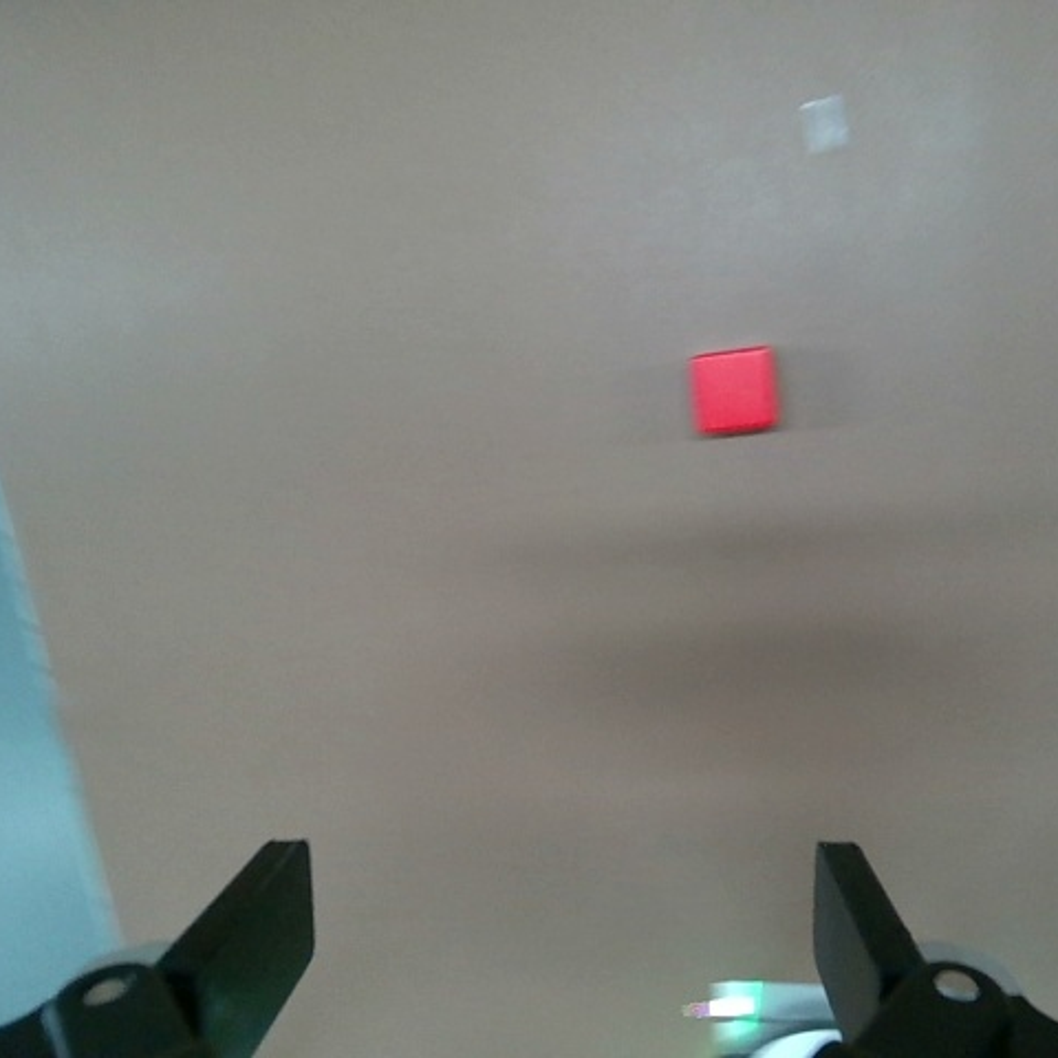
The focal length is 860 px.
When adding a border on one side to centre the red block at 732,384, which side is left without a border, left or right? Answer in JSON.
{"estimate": "left"}
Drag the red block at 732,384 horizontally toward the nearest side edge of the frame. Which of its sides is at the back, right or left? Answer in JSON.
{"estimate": "left"}
